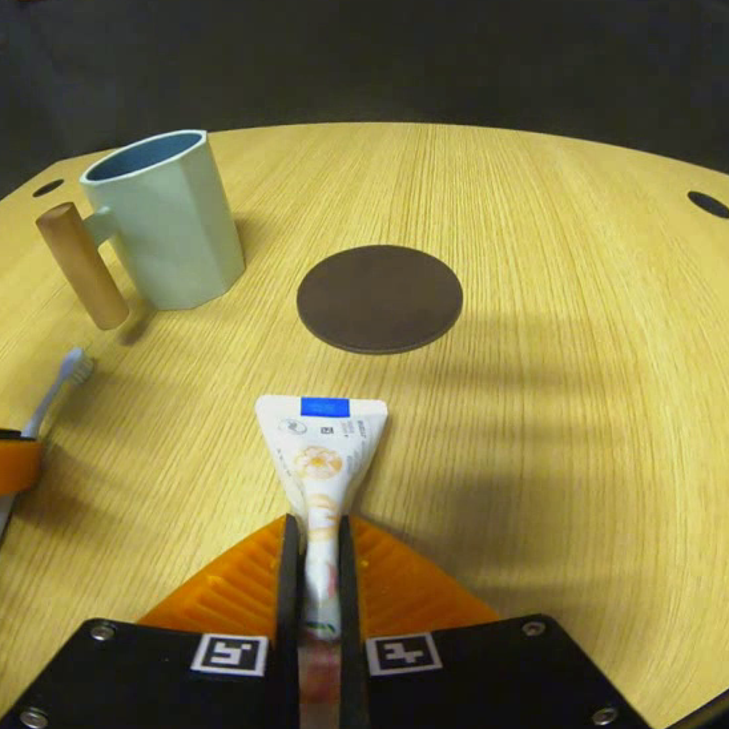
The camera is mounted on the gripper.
From this view, does the coaster near (378, 298) appear wider than 4.7 centimetres? Write 1 for yes and 0 for no.
1

Suppose the white toothpaste tube near (321, 458) doesn't move. Would the coaster near (378, 298) have to travel farther from the camera or closer to the camera to reach it?
closer

Which lateral direction should the cup near (161, 221) be displaced in so that it is horizontally centred in the frame, the camera remaining stationary?
right

